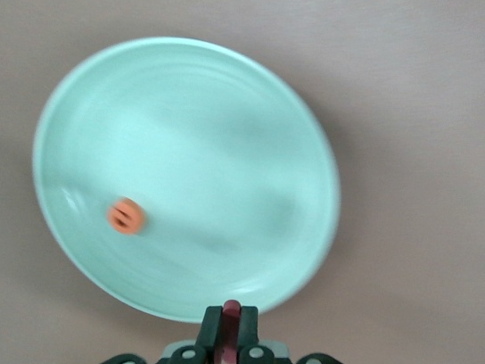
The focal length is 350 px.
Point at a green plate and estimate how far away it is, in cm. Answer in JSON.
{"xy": [176, 125], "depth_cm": 22.5}
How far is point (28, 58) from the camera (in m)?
0.224
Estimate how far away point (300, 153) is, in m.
0.219
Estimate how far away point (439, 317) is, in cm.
27.0
